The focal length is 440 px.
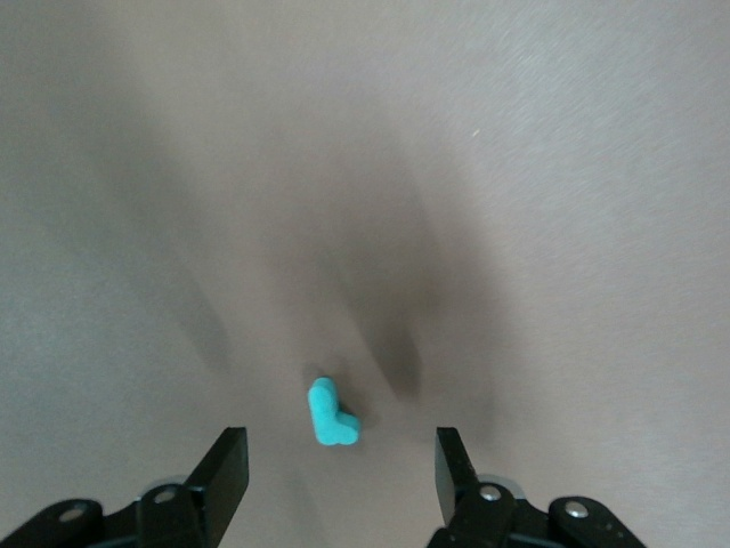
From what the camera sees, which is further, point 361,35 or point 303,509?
point 303,509

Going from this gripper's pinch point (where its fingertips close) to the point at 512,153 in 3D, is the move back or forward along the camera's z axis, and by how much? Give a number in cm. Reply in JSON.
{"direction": "back", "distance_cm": 2.1}

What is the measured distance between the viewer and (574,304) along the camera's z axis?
152mm

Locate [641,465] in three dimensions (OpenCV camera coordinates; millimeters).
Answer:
(101, 69, 162)

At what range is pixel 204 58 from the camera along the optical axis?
15.1 cm

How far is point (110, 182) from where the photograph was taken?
0.167 meters

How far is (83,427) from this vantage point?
19.7 centimetres

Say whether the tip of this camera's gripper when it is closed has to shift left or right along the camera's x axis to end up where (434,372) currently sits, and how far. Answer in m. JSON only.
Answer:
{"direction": "right", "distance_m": 0.035}

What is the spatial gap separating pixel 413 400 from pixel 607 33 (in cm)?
13.7

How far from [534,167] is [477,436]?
101 millimetres

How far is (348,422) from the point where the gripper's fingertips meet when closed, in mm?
10

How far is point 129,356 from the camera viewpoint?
0.605ft

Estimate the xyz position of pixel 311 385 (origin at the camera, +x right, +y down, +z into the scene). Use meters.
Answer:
(-0.022, 0.042, 0.174)

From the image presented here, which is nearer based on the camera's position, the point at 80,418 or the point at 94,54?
the point at 94,54

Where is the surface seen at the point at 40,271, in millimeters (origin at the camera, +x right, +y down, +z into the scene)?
(-136, -3, 181)

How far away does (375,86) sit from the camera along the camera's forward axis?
0.145 metres

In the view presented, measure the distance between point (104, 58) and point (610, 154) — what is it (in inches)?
6.94

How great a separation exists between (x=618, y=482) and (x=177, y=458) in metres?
0.181

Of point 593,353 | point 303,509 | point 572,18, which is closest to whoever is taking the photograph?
point 572,18

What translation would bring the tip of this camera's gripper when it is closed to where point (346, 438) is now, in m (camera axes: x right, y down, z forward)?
(0.002, -0.001, 0.006)

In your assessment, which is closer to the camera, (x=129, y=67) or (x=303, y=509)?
(x=129, y=67)

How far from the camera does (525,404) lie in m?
0.163

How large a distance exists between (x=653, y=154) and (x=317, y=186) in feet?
0.357

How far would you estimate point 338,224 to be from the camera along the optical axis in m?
0.158

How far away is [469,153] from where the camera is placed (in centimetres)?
14.6

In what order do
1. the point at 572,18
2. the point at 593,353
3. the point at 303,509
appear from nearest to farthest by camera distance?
the point at 572,18, the point at 593,353, the point at 303,509

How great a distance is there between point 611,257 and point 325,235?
0.098 meters
